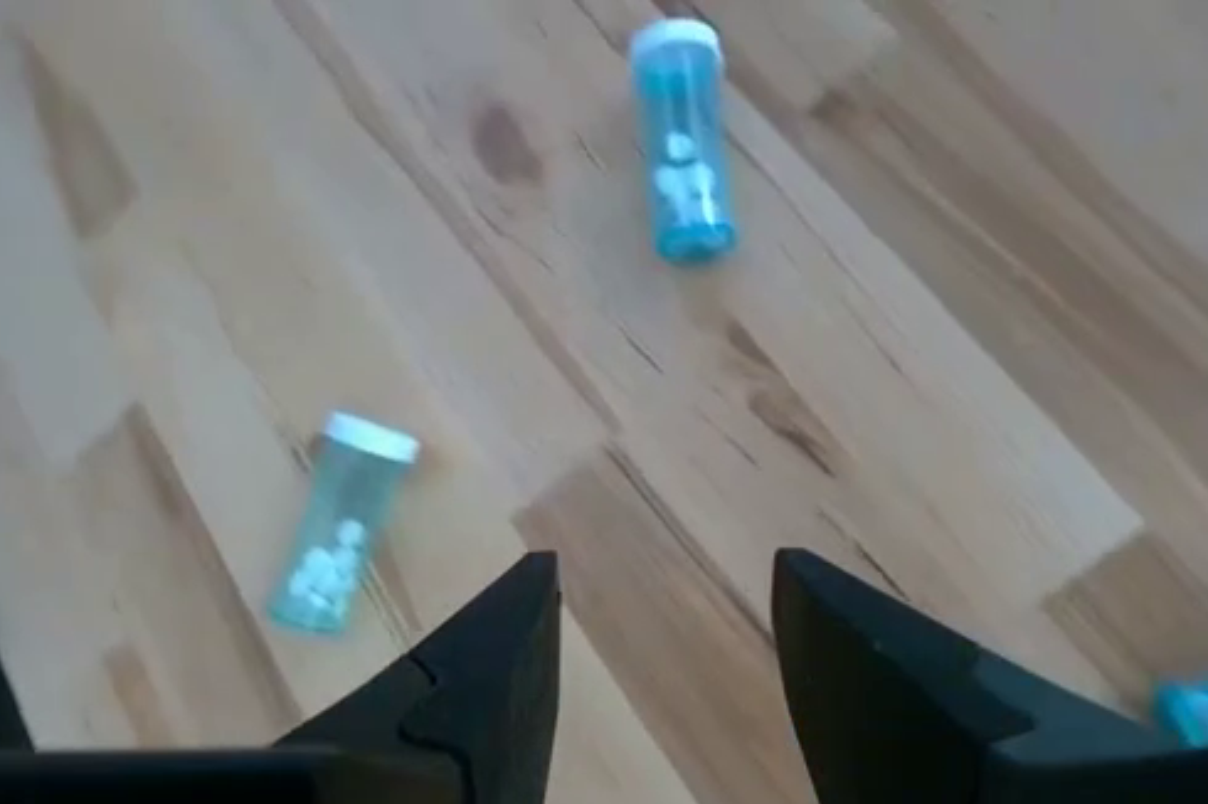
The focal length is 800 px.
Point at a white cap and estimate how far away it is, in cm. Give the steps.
Position in the image: (358, 432)
Edge pixels: (326, 422), (415, 453)
Apparent span = √((415 - 326)² + (453 - 422)²) = 94 px
Actual span ≈ 2.6 cm
Depth = focal length · actual span / apparent span = 800 · 2.6 / 94 = 22.1 cm
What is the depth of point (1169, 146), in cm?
20.3
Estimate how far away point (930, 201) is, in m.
0.22
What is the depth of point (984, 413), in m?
0.20
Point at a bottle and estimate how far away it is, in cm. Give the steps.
Position in the image: (676, 53)
Edge pixels: (643, 146), (724, 135)
Apparent span = √((724 - 643)² + (146 - 135)²) = 82 px
Actual span ≈ 2.4 cm
Depth = focal length · actual span / apparent span = 800 · 2.4 / 82 = 23.4 cm
